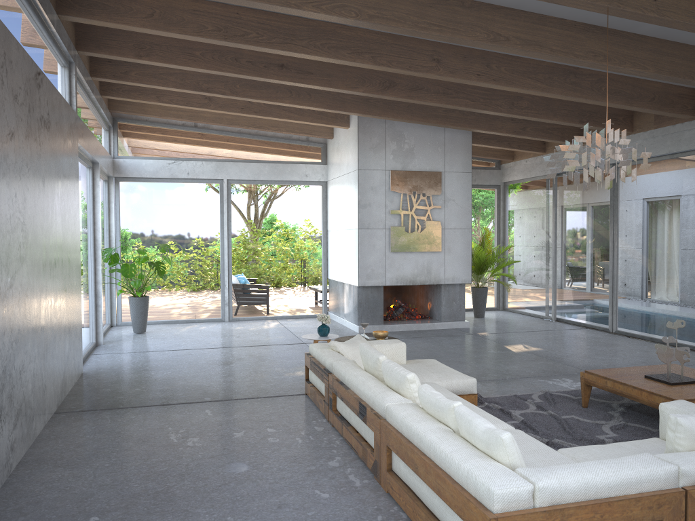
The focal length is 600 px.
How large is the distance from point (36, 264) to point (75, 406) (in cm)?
154

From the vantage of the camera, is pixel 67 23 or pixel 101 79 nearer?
pixel 67 23

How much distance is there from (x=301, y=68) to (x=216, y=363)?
390 cm

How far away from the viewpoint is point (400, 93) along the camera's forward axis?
26.5 ft

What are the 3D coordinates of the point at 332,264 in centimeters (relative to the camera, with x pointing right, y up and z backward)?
(-29, -7, -1154)

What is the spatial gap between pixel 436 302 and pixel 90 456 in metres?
7.20

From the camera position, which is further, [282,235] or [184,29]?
[282,235]

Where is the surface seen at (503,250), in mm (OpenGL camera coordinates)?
(2983, 188, -11525)

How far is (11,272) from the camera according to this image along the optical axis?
13.5ft

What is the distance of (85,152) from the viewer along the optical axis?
25.4 feet

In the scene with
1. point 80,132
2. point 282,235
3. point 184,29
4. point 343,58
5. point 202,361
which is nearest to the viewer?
point 184,29

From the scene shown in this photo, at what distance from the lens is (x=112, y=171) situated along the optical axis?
10569mm

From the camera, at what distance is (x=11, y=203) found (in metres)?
4.13

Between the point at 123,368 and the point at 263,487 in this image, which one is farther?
the point at 123,368

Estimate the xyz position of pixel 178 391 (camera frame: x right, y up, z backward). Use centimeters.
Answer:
(-172, -134, -615)

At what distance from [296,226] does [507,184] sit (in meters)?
4.59

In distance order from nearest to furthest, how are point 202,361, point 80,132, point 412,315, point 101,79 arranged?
point 80,132
point 202,361
point 101,79
point 412,315

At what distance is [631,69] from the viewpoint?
6.27 meters

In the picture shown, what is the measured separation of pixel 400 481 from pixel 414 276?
6.75 meters

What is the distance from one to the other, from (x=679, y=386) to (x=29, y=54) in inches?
238

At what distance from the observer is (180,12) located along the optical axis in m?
6.16

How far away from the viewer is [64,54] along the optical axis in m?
6.49

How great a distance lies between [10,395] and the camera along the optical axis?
13.2 feet
